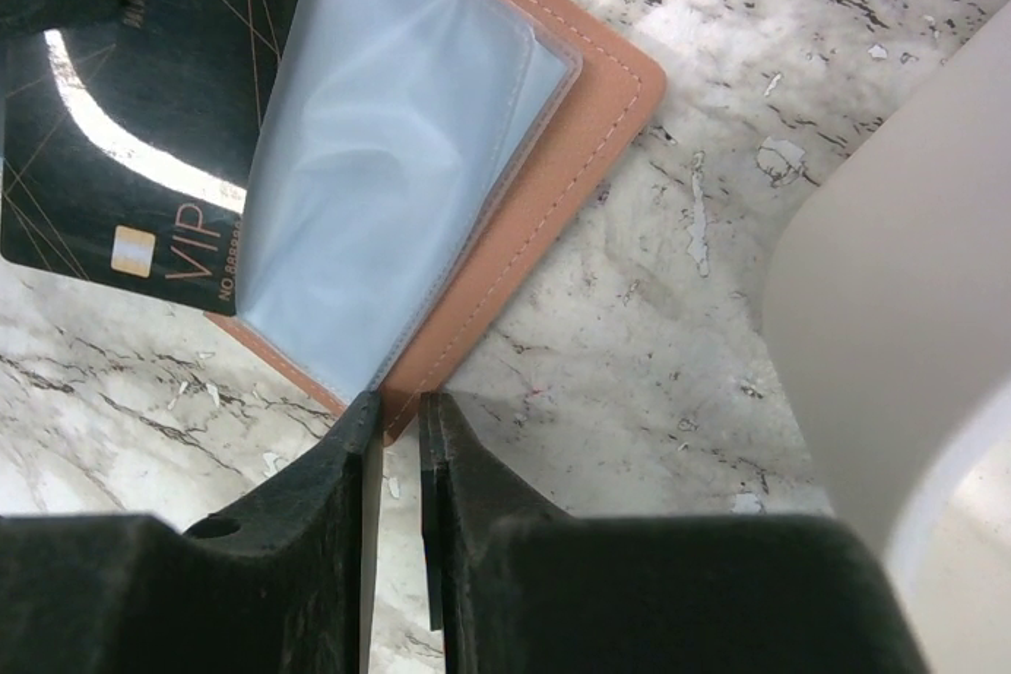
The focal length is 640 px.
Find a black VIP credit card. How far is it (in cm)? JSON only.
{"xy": [138, 92], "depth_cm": 12.7}
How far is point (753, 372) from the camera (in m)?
0.128
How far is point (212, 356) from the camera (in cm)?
16.7
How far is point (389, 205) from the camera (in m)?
0.130
